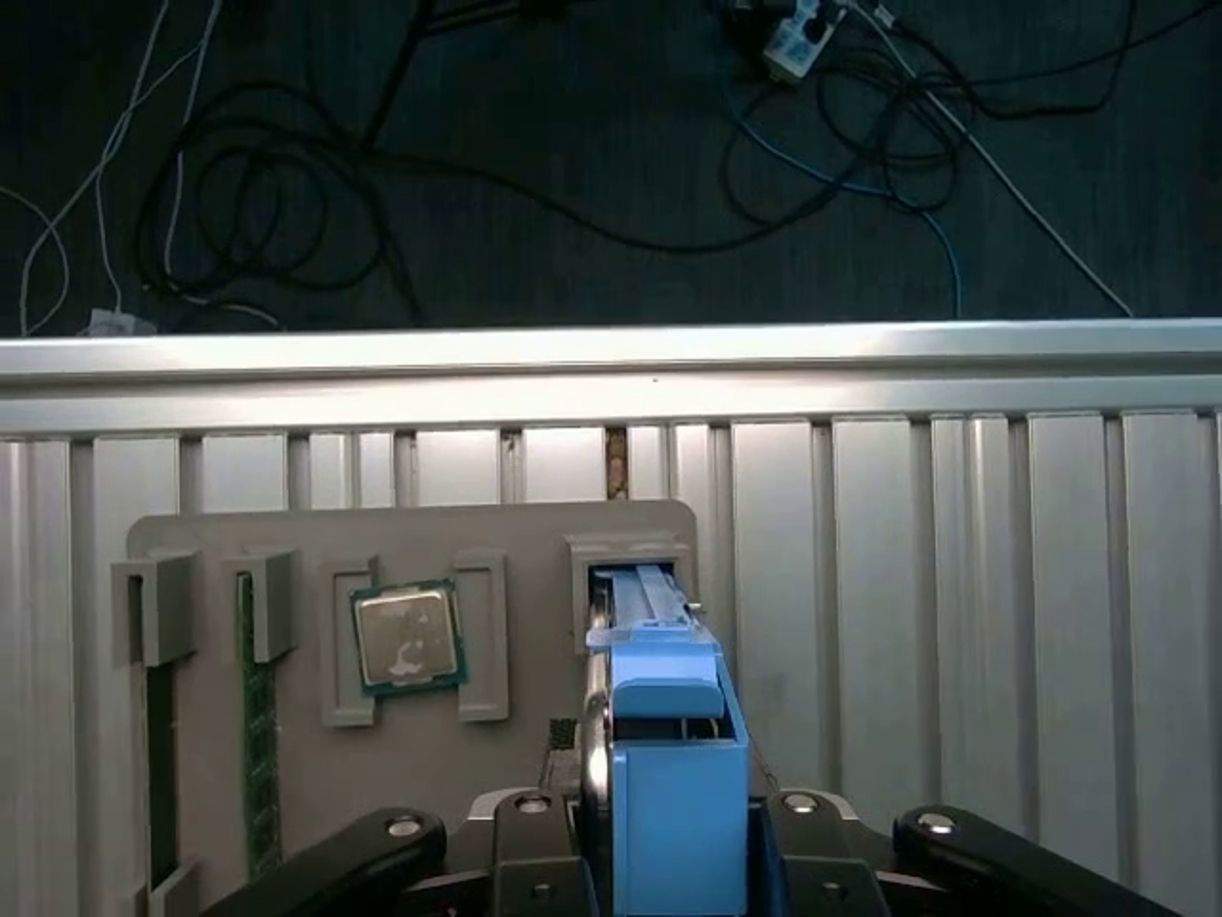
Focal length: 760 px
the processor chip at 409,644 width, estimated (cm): 3.4
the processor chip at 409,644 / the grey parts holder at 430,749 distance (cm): 4.2
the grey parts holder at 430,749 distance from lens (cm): 27.3
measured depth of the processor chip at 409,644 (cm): 26.3
